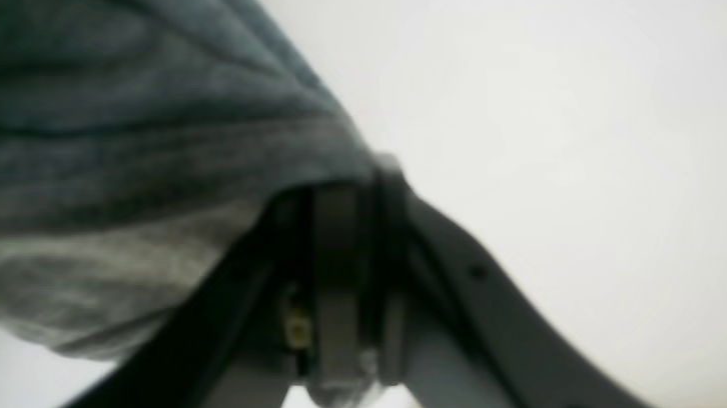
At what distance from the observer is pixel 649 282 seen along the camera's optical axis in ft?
2.876

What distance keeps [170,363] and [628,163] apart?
2.453 feet

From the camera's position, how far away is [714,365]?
1.034 m

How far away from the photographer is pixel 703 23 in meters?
0.579

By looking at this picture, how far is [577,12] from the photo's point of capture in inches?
22.90

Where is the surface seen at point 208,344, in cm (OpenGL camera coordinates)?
(-2.0, -1.8, -7.0)

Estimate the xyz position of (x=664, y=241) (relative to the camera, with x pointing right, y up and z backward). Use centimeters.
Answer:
(44.3, -5.6, -80.8)

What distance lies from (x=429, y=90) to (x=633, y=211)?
0.351 meters

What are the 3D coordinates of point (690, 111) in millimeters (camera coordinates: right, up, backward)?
(387, 109, -653)

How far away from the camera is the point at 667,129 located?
2.209 feet

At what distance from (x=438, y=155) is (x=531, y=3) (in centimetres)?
22.2

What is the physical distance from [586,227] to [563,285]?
140mm

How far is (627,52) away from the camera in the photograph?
608 millimetres

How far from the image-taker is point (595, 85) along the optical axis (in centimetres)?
63.8

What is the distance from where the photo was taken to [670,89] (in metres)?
0.636

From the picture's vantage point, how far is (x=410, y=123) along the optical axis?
0.699m
